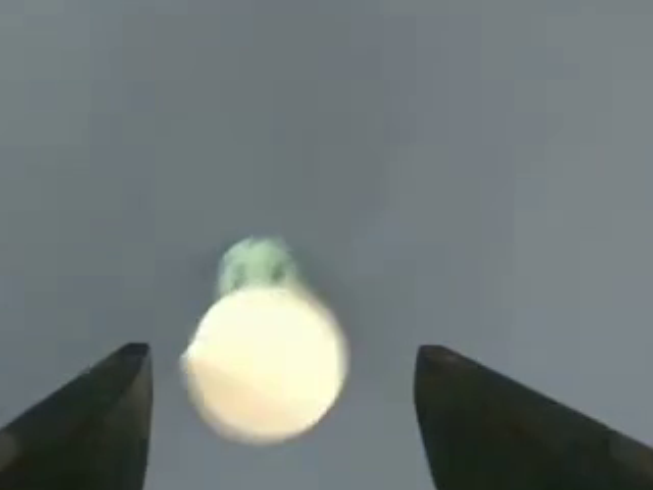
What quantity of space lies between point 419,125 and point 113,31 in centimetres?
8.1

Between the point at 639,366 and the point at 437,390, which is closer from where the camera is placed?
the point at 437,390

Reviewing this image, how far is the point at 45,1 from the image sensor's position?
15.6 cm

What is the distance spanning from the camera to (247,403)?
116 mm

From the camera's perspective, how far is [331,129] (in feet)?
0.57

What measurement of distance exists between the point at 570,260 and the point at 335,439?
81mm

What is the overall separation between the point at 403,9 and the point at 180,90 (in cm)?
5.9

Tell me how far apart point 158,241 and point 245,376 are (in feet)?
0.22

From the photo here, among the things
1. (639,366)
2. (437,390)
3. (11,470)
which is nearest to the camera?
(11,470)

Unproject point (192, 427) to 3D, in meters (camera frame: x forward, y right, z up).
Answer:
(0.184, -0.038, -0.052)

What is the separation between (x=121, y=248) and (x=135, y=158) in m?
0.02

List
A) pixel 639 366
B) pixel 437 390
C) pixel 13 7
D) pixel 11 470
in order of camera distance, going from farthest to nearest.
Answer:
pixel 639 366
pixel 13 7
pixel 437 390
pixel 11 470

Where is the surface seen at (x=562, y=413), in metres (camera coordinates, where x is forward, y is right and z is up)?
(0.083, 0.028, -0.020)

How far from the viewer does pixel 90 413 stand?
75mm

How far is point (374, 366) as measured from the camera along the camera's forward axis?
18.7 cm

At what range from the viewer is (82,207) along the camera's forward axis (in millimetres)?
167

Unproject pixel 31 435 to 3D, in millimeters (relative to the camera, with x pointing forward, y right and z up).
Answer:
(68, -32, -21)

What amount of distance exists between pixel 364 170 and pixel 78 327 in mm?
88

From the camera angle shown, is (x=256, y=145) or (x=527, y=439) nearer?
(x=527, y=439)

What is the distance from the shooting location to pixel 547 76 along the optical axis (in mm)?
178

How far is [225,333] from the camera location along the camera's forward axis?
0.12 meters

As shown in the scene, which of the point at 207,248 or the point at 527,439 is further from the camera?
the point at 207,248

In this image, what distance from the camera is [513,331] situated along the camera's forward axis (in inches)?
7.50
